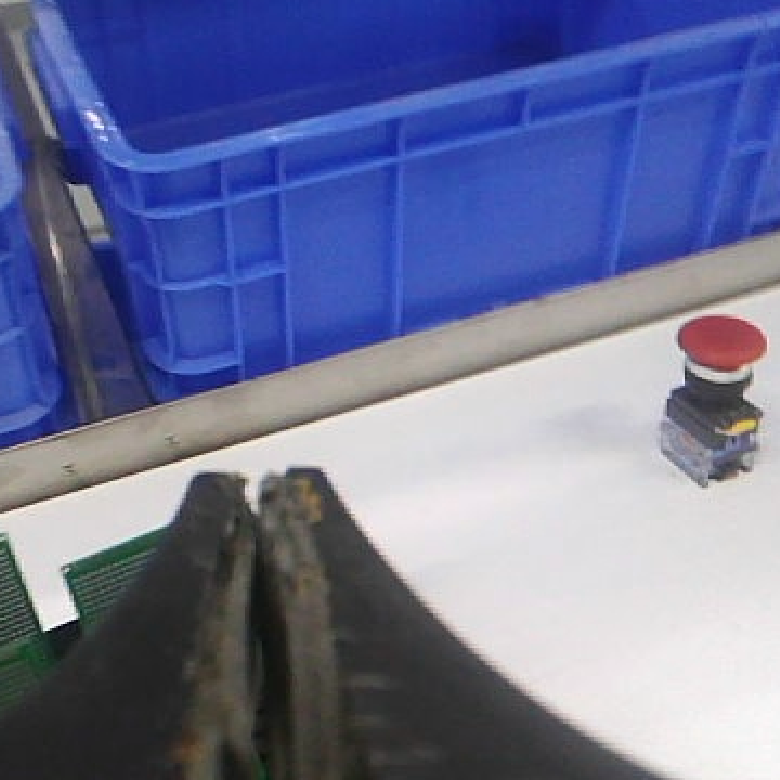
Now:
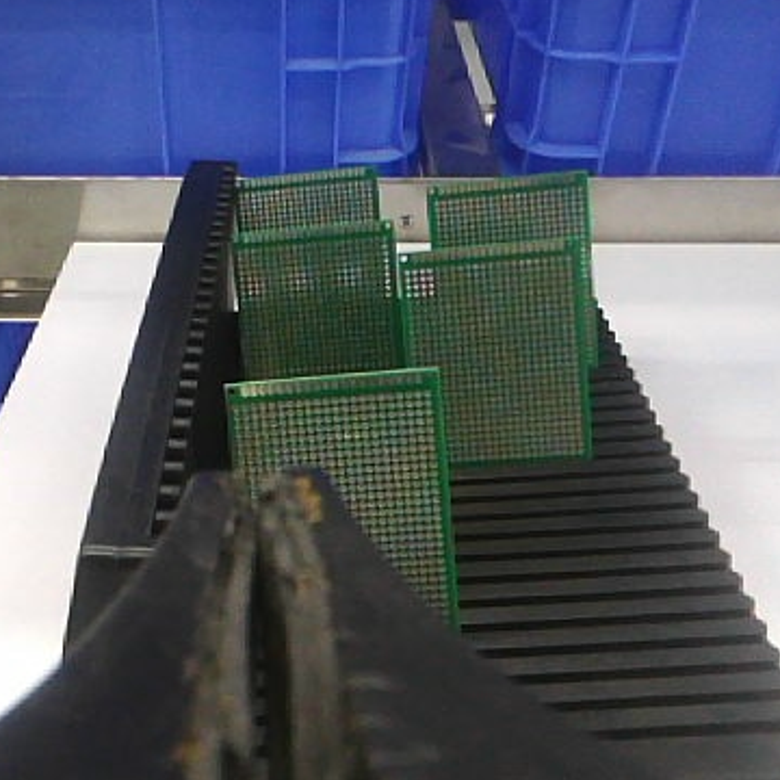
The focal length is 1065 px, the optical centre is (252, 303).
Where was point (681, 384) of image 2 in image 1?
hidden
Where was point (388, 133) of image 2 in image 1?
[26, 395]
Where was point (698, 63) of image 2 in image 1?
[304, 264]
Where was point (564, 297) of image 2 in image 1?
hidden
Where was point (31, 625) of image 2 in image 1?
out of view
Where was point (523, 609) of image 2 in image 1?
out of view
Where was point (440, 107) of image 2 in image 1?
[78, 320]
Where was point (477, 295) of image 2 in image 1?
hidden
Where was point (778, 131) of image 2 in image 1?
[391, 297]
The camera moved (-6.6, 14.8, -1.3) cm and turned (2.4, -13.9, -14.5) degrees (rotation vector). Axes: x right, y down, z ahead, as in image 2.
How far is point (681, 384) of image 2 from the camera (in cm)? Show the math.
Same point in image 1: hidden, so can't triangulate
Depth ≈ 45.9 cm
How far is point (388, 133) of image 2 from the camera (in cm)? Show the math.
Same point in image 1: (26, 395)
Lens distortion: small
Without the rotation = (26, 395) rotated by (-2.4, 13.9, 14.5) degrees = (264, 411)
Disparity in y = 411 − 133 = 278 px
Pixels from centre = 411 − 303 = 108 px
Depth = (focal length × move down − pixels from centre × move ahead) ÷ disparity = (1065 × 14.8 − 108 × (-1.3)) ÷ 278 = (15762 − (-140.4)) ÷ 278 = 15902.4 ÷ 278 = 57.2 cm
